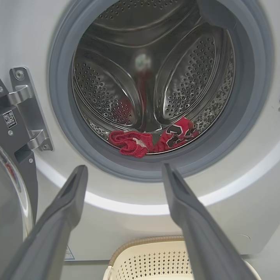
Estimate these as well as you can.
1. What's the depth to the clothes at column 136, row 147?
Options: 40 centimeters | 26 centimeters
40 centimeters
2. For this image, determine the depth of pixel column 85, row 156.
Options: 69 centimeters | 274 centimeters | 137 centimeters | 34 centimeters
34 centimeters
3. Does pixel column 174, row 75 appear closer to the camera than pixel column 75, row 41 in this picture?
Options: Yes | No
No
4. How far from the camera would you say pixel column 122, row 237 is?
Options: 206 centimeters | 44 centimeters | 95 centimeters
44 centimeters
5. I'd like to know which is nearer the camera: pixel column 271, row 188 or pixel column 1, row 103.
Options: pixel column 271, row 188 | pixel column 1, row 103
pixel column 1, row 103
